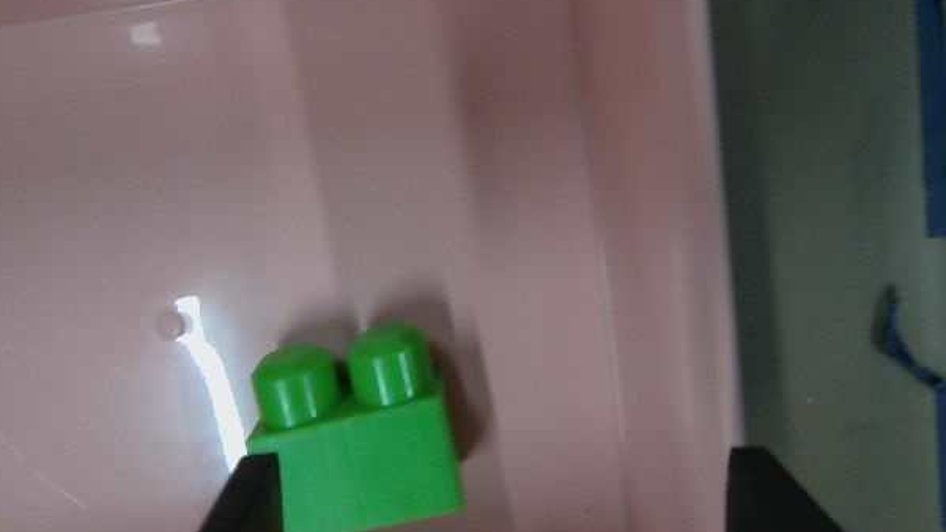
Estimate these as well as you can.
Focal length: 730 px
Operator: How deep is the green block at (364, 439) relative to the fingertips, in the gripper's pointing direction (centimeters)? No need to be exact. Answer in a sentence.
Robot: The along-axis distance from the fingertips to the green block at (364, 439) works out to 7 centimeters.
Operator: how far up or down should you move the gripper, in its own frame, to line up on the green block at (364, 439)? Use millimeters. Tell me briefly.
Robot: The gripper should go 25 millimeters down.
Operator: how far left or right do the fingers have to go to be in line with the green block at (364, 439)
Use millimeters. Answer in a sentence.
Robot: I need to move sideways to line up with the green block at (364, 439), and the move is 38 millimeters to the left.
